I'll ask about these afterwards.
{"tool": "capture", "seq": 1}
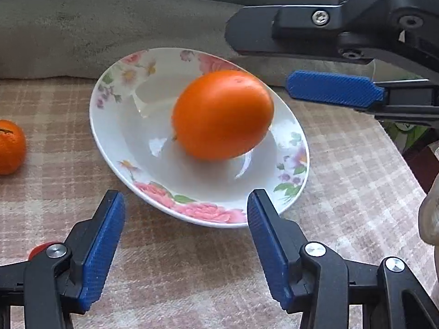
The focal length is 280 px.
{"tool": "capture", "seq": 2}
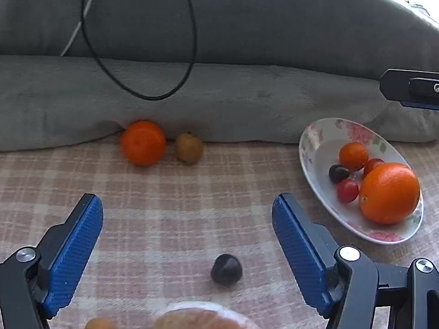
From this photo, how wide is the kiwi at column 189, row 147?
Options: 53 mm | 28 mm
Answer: 28 mm
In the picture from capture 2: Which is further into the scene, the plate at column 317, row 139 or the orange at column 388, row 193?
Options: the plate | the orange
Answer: the plate
